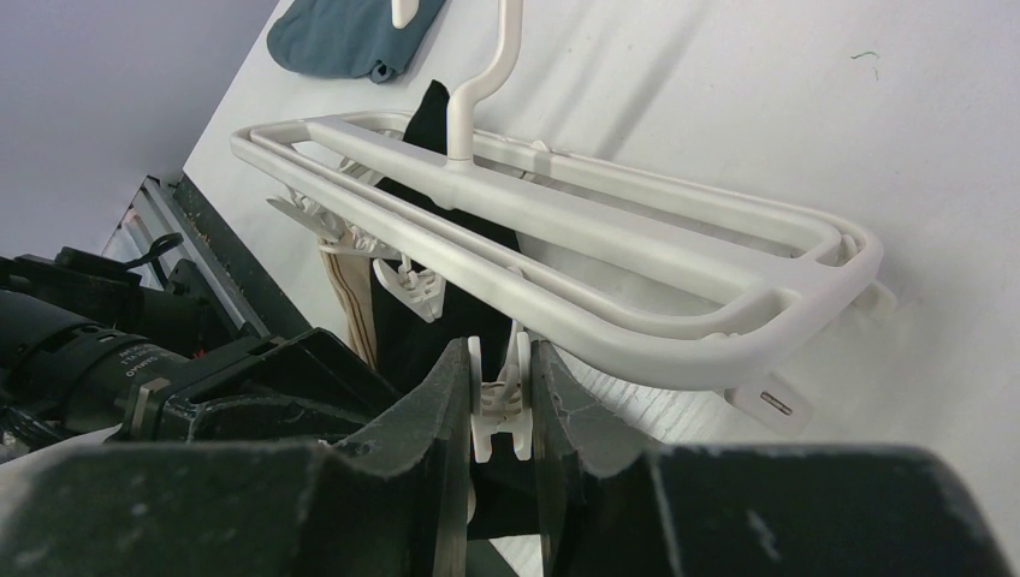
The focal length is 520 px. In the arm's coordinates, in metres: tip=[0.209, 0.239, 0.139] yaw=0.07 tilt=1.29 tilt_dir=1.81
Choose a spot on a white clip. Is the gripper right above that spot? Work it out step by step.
White clip: at (415, 287)
Spot straight below the gripper: (643, 403)
Offset right in the picture ~ -0.088 m
Offset up in the picture ~ 0.055 m
Picture right, in the arm's axes = (cos(yaw), sin(yaw)) = (cos(0.07), sin(0.07)) = (0.998, 0.070)
Picture up, in the arm's axes = (-sin(yaw), cos(yaw)) = (-0.070, 0.998)
Move = offset right * picture right + offset up * picture up = -0.088 * (0.998, 0.070) + 0.055 * (-0.070, 0.998) = (-0.092, 0.049) m
Goal = tip + move = (0.209, 0.239) + (-0.092, 0.049) = (0.117, 0.288) m
Distance to move = sqrt((-0.092)**2 + 0.049**2) = 0.104 m
Lined up (within 0.02 m)? 0.104 >= 0.02, so no
